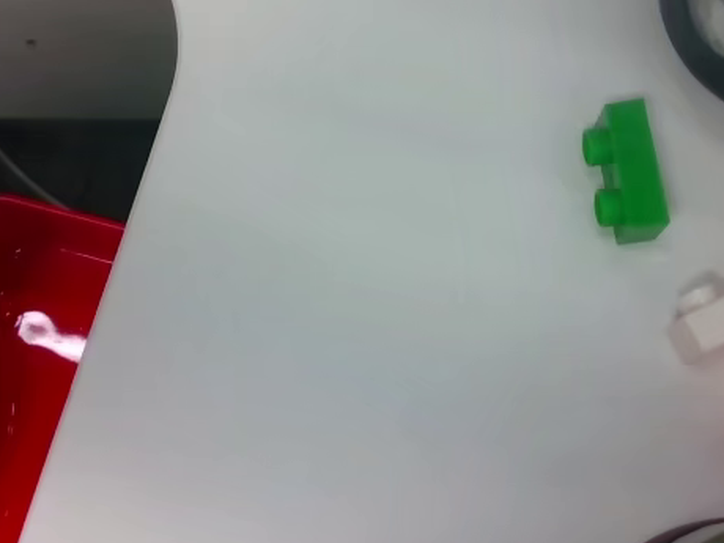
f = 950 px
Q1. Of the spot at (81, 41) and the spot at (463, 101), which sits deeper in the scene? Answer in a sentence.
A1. Of the spot at (81, 41) and the spot at (463, 101), the one farther from the camera is the spot at (81, 41).

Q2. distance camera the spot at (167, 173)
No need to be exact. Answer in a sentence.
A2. The z-distance from the camera to the spot at (167, 173) is 24 cm.

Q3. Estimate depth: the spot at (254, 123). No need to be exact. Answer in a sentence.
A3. In this image, the depth of the spot at (254, 123) is roughly 24 cm.

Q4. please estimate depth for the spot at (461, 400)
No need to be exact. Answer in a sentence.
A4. Along the camera's viewing axis, the spot at (461, 400) is 23 cm out.

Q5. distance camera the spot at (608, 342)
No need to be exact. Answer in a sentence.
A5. Measured from the camera, the spot at (608, 342) is 23 cm away.

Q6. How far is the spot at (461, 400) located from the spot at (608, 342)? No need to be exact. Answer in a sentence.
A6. The distance separating the spot at (461, 400) and the spot at (608, 342) is roughly 4 cm.

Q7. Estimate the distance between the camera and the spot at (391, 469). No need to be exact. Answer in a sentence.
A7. The spot at (391, 469) is at a depth of 22 cm.

